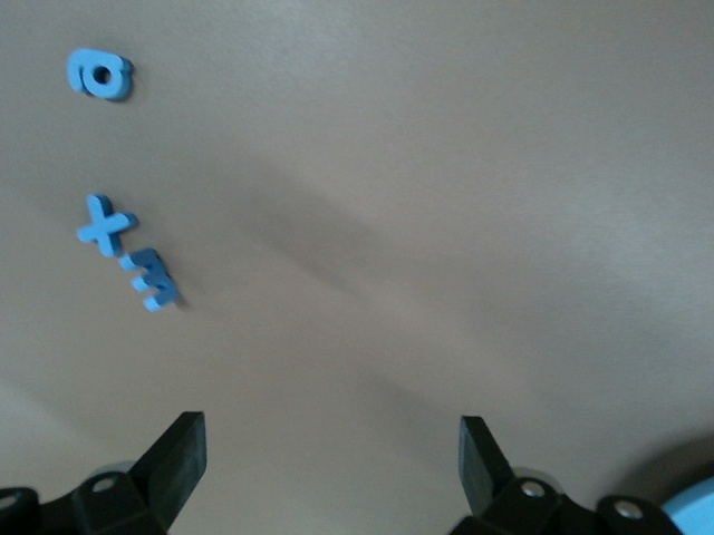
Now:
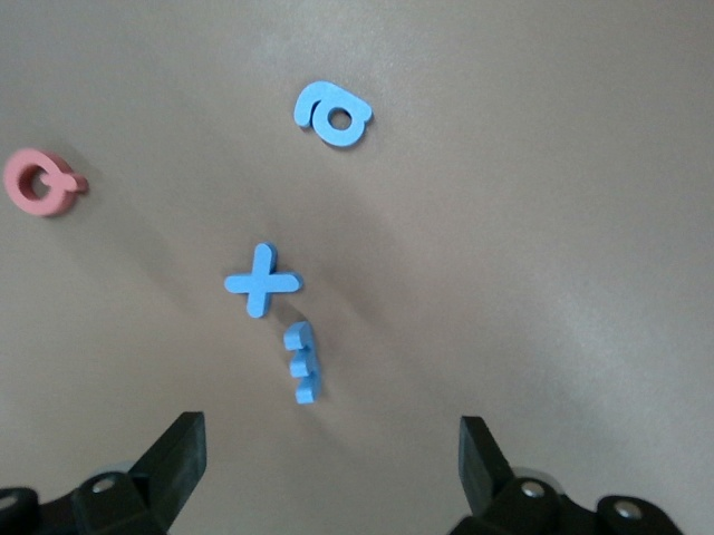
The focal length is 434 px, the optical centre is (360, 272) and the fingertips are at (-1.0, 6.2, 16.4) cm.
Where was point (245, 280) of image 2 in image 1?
[90, 228]
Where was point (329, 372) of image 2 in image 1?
[182, 285]
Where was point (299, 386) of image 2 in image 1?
[145, 297]
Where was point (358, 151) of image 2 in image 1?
[132, 97]
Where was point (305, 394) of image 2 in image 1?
[151, 302]
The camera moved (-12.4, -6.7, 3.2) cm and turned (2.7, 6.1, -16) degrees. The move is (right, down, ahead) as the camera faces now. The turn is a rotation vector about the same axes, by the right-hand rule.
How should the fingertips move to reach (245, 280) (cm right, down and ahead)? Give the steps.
Same point in image 1: (90, 228)
Lens distortion: small
With the camera's turn undone = (90, 228) rotated by (-2.7, -6.1, 16) degrees = (46, 162)
Disparity in x = 46 − 245 = -199 px
Pixels from centre = 46 − 360 = -314 px
Depth = (focal length × move right − pixels from centre × move ahead) ÷ disparity = (434 × (-12.4) − (-314) × 3.2) ÷ (-199) = (-5381.6 − (-1004.8)) ÷ (-199) = -4376.8 ÷ (-199) = 22.0 cm
Right of the camera = (x − centre x) × depth ÷ focal length = (245 − 360) × 22.0 ÷ 434 = -5.8 cm
Down from the camera = (y − centre y) × depth ÷ focal length = (280 − 272) × 22.0 ÷ 434 = 0.4 cm
From the fingertips = (right, down, depth) − fingertips = (-5.8, 0.4, 22.0) − (-1.0, 6.2, 16.4) = (-4.8, -5.8, 5.6) cm
Between the fingers? no
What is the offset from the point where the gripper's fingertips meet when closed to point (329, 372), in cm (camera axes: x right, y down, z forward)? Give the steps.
Same point in image 1: (182, 285)
Lens distortion: small
With the camera's turn undone = (182, 285) rotated by (-2.7, -6.1, 16) degrees = (127, 248)
Disparity in x = 127 − 329 = -202 px
Pixels from centre = 127 − 360 = -233 px
Depth = (focal length × move right − pixels from centre × move ahead) ÷ disparity = (434 × (-12.4) − (-233) × 3.2) ÷ (-202) = (-5381.6 − (-745.6)) ÷ (-202) = -4636 ÷ (-202) = 23.0 cm
Right of the camera = (x − centre x) × depth ÷ focal length = (329 − 360) × 23.0 ÷ 434 = -1.6 cm
Down from the camera = (y − centre y) × depth ÷ focal length = (372 − 272) × 23.0 ÷ 434 = 5.3 cm
From the fingertips = (right, down, depth) − fingertips = (-1.6, 5.3, 23.0) − (-1.0, 6.2, 16.4) = (-0.6, -0.9, 6.6) cm
Between the fingers? no
